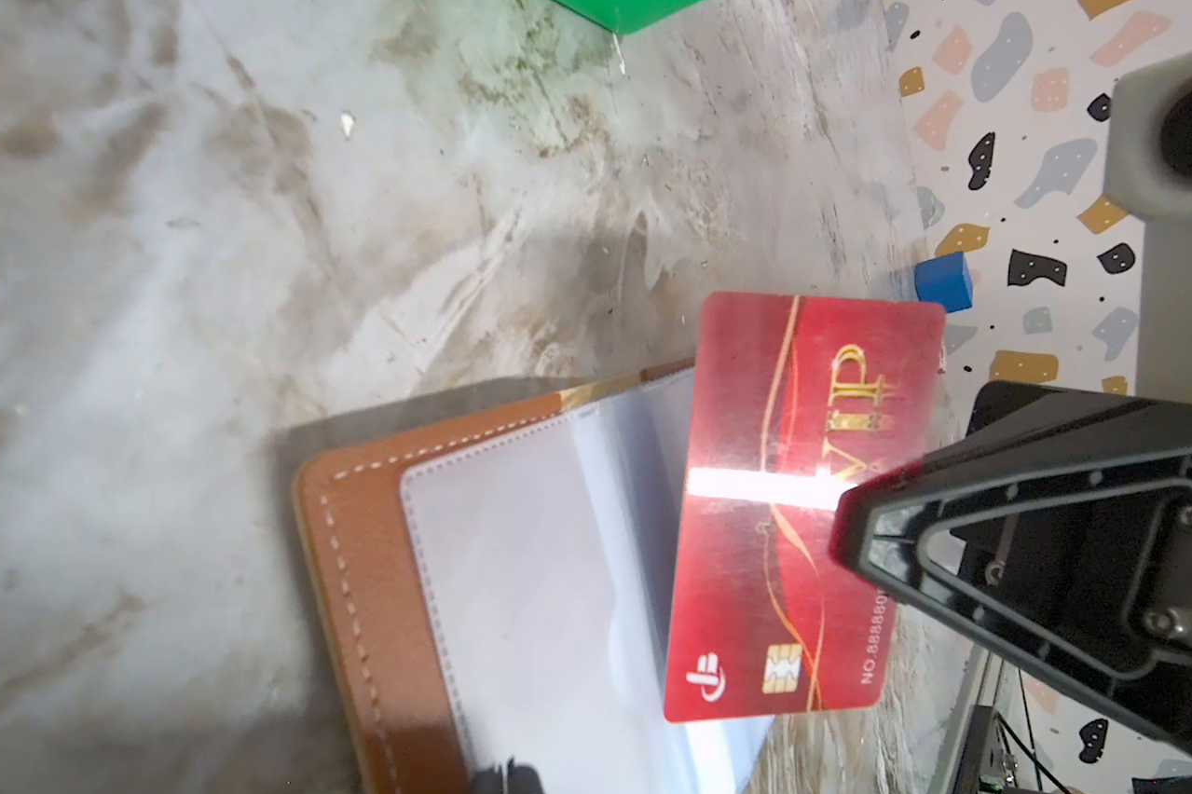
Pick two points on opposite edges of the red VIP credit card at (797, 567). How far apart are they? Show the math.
Actual size ≈ 8.4 cm
Endpoints: (783, 713), (824, 299)
Apparent size = √((824 - 783)² + (713 - 299)²) = 416 px
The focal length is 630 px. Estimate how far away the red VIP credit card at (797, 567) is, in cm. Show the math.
Depth = focal length · actual size / apparent size = 630 · 8.4 / 416 = 12.7 cm
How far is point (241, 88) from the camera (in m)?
0.094
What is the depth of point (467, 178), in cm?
12.8
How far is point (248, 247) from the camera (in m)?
0.091
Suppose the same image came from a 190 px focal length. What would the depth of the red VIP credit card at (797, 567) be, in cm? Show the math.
Depth = focal length · actual size / apparent size = 190 · 8.4 / 416 = 3.8 cm
